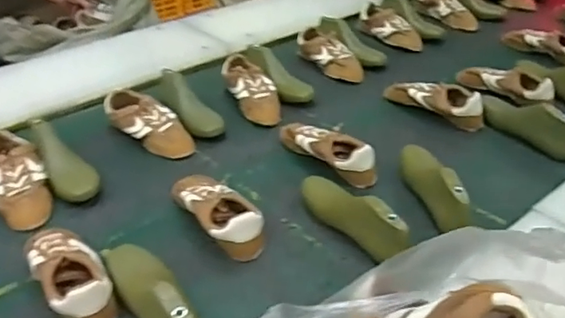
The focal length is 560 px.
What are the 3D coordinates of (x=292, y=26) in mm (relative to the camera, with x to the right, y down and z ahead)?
(28, -365, 1538)

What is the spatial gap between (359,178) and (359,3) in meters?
0.82

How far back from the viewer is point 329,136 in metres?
1.06

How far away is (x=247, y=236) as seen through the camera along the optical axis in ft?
2.81

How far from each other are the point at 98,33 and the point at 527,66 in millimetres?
1107

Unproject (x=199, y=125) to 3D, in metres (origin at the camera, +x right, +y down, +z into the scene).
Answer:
(-0.170, -0.070, 1.147)

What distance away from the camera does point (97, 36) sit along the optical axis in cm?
149.8

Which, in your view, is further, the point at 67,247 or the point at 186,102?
the point at 186,102

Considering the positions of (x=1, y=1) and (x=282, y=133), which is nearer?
(x=282, y=133)

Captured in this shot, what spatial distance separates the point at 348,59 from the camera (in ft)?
4.54

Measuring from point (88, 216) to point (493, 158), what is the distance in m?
0.77

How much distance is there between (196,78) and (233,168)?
1.394 feet

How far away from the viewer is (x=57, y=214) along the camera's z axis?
0.96 m

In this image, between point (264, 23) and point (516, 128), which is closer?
point (516, 128)

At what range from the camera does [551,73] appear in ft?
4.33

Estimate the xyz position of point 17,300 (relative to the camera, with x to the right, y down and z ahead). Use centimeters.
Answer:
(-38.5, 20.5, 80.8)

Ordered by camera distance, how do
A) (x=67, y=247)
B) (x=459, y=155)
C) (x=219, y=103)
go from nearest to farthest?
(x=67, y=247) → (x=459, y=155) → (x=219, y=103)

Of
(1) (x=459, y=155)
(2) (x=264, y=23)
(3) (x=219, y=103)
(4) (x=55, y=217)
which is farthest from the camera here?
(2) (x=264, y=23)

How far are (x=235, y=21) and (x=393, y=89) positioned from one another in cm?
53.2

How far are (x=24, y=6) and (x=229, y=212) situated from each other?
1.26 metres

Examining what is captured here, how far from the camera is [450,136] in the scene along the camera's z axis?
1.17 m

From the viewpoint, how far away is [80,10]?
1.76 metres

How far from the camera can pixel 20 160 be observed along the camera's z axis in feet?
3.31
